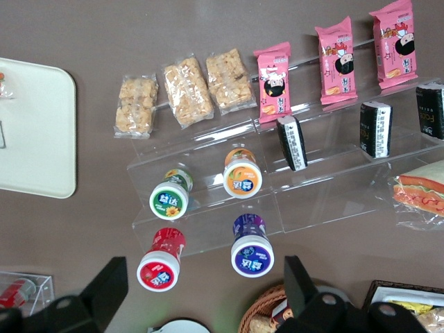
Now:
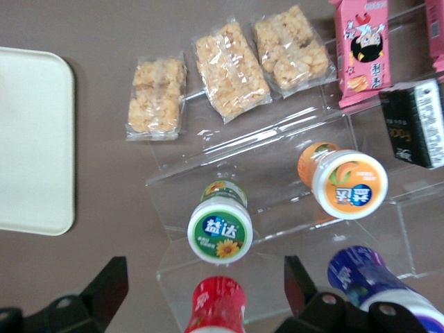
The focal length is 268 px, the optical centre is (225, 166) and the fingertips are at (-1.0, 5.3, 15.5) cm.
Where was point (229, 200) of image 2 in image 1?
[174, 183]
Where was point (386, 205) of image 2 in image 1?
[267, 191]
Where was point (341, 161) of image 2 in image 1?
[235, 166]
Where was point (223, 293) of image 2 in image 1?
[169, 236]
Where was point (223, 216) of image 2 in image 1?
[169, 193]
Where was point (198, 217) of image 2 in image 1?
[155, 193]
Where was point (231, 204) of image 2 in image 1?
[174, 186]
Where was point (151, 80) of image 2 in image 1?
[132, 95]
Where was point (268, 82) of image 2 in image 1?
[213, 102]
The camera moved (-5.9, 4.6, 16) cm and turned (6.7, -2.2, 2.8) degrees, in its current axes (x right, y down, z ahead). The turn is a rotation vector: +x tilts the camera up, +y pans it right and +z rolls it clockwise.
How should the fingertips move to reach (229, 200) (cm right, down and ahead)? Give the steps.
Match in image 1: (174, 183)
Lens distortion: small
Without the rotation = (174, 183) rotated by (-6.7, 2.2, -2.8) degrees = (186, 217)
Shift in x = 186 − 229 = -43 px
Pixels from centre = 186 − 225 = -39 px
Depth = (focal length × move right − pixels from centre × move ahead) ÷ shift = (268 × (-5.9) − (-39) × 16) ÷ (-43) = (-1581.2 − (-624)) ÷ (-43) = -957.2 ÷ (-43) = 22.3 cm
Right of the camera = (x − centre x) × depth ÷ focal length = (229 − 225) × 22.3 ÷ 268 = 0.3 cm
Down from the camera = (y − centre y) × depth ÷ focal length = (200 − 166) × 22.3 ÷ 268 = 2.8 cm
From the fingertips = (right, down, depth) − fingertips = (0.3, 2.8, 22.3) − (-1.0, 5.3, 15.5) = (1.3, -2.5, 6.8) cm
Between the fingers? no
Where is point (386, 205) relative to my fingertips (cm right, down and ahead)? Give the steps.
Match in image 1: (267, 191)
Lens distortion: small
Without the rotation = (267, 191) rotated by (-6.7, 2.2, -2.8) degrees = (280, 221)
Shift in x = 280 − 386 = -106 px
Pixels from centre = 280 − 225 = 55 px
Depth = (focal length × move right − pixels from centre × move ahead) ÷ shift = (268 × (-5.9) − 55 × 16) ÷ (-106) = (-1581.2 − 880) ÷ (-106) = -2461.2 ÷ (-106) = 23.2 cm
Right of the camera ≈ 14.1 cm
Down from the camera ≈ 3.4 cm
From the fingertips = (right, down, depth) − fingertips = (14.1, 3.4, 23.2) − (-1.0, 5.3, 15.5) = (15.1, -1.9, 7.7) cm
Between the fingers? no
